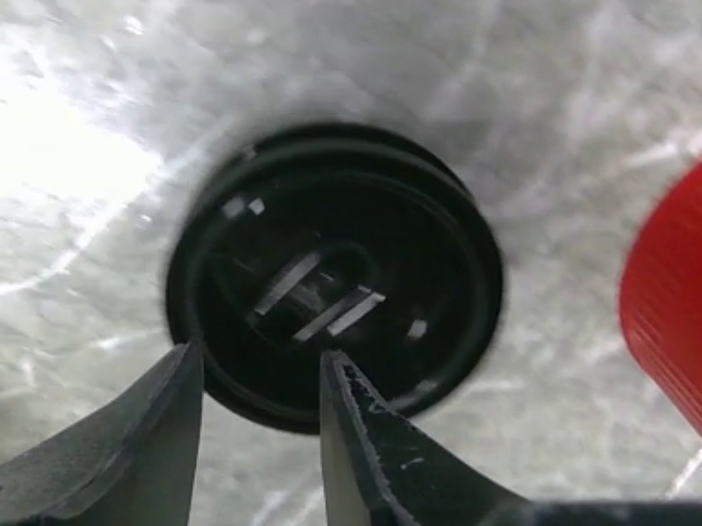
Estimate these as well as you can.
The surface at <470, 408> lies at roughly 26 centimeters from the camera.
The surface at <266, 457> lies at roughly 25 centimeters from the camera.
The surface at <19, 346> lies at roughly 22 centimeters from the camera.
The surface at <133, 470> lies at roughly 9 centimeters from the camera.
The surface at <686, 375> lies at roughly 21 centimeters from the camera.
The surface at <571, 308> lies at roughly 24 centimeters from the camera.
